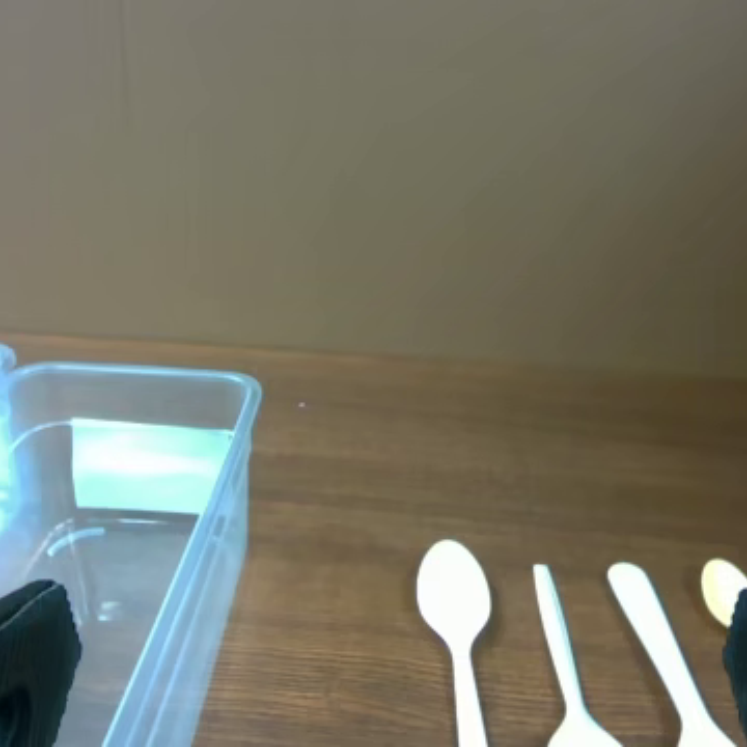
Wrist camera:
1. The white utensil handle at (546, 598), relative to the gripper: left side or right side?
Right, that's it.
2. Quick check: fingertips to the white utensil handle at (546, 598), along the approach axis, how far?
The white utensil handle at (546, 598): 0.206 m.
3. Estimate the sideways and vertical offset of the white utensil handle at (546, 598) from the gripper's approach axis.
Move 0.077 m right and 0.189 m down.
